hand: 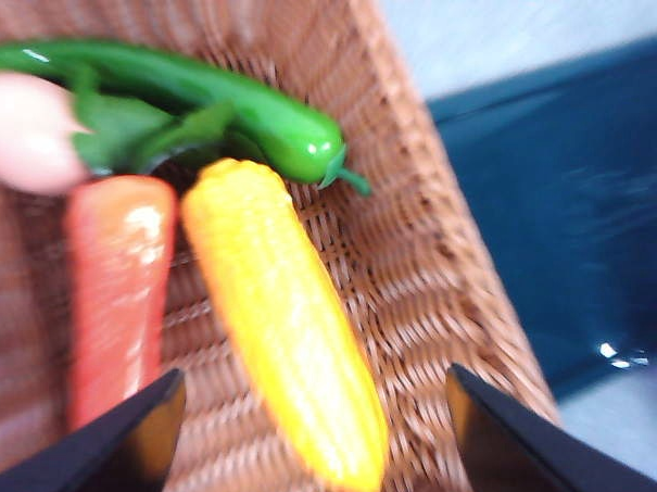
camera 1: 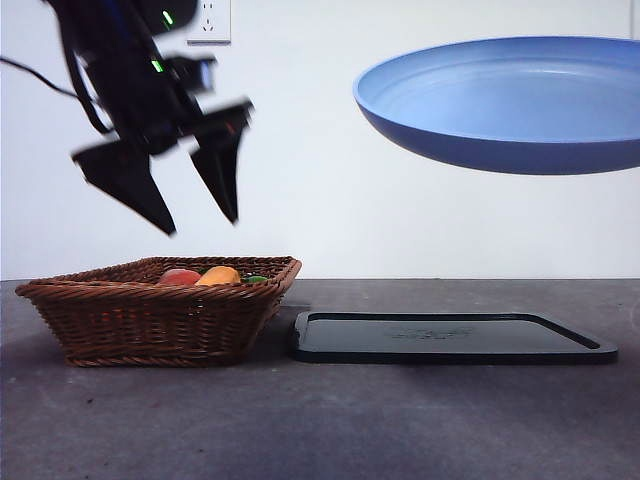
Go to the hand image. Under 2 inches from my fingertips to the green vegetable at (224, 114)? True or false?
false

